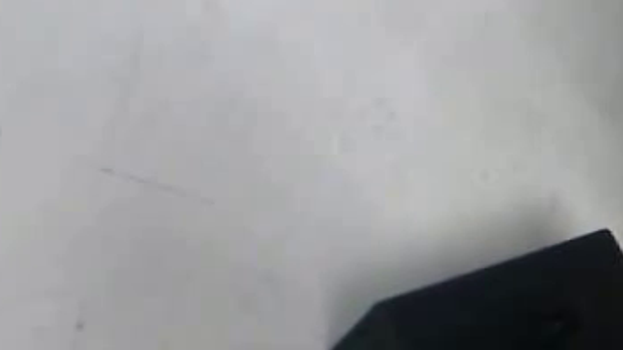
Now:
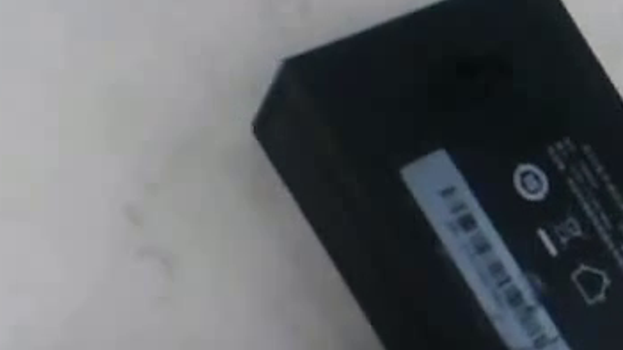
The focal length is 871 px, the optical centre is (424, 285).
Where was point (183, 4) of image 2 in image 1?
hidden
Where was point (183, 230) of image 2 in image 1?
out of view
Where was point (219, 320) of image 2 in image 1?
out of view
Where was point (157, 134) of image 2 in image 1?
out of view
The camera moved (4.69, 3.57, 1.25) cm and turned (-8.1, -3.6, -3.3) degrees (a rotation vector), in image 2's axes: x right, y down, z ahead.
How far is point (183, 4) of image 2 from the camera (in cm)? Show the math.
Same point in image 1: hidden, so can't triangulate
Estimated depth ≈ 14.7 cm
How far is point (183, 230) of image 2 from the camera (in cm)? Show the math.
Same point in image 1: out of view, so can't triangulate
Estimated depth ≈ 13.7 cm
